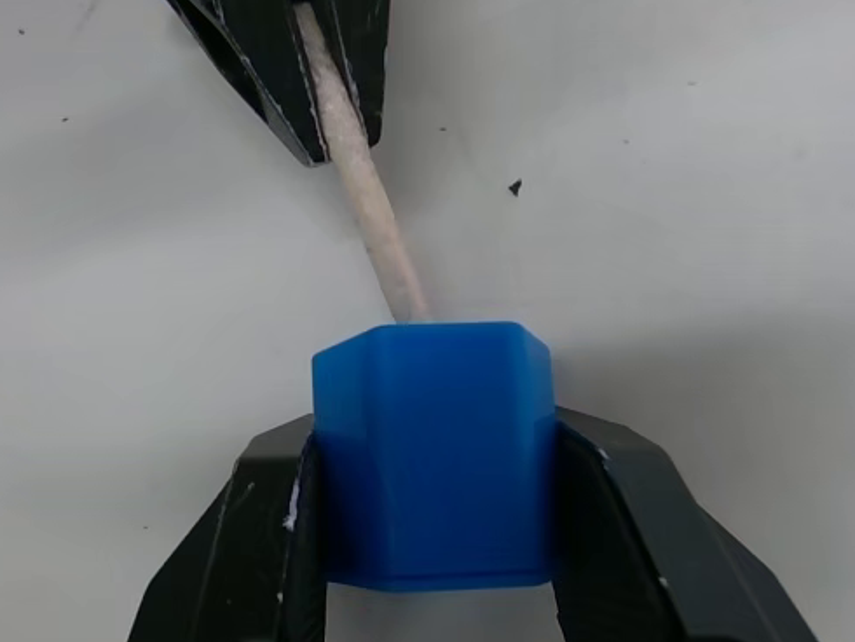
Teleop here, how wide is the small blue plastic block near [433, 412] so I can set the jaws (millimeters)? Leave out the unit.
28

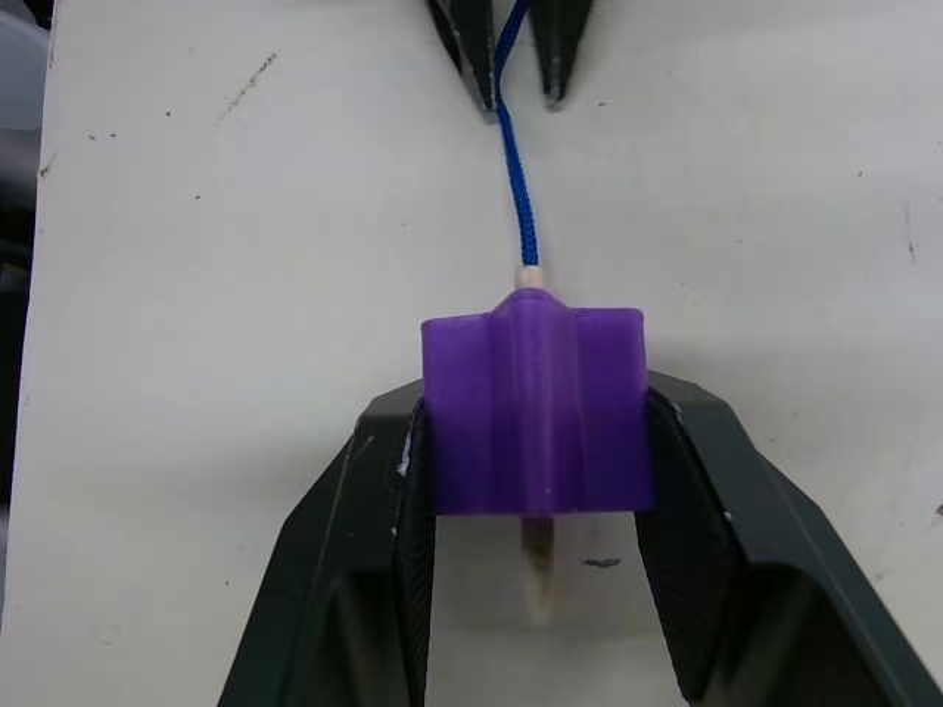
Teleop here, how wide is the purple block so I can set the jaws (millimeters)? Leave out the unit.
31

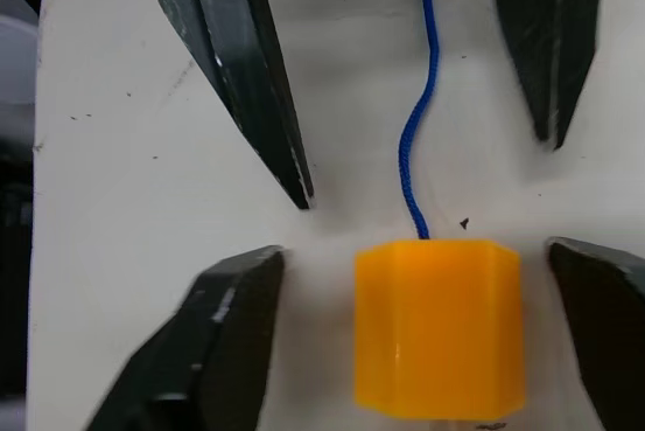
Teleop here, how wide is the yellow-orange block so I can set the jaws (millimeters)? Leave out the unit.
31

